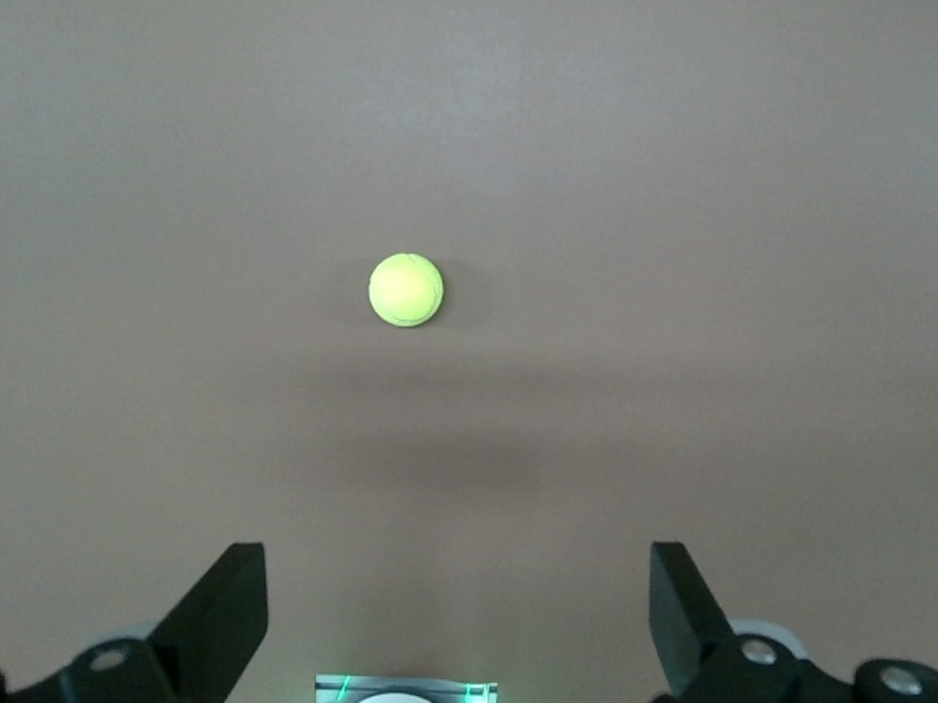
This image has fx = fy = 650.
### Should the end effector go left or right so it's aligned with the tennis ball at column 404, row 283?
Going by the photo, left.

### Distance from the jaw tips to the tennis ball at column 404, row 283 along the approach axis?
Around 41.1 centimeters forward.

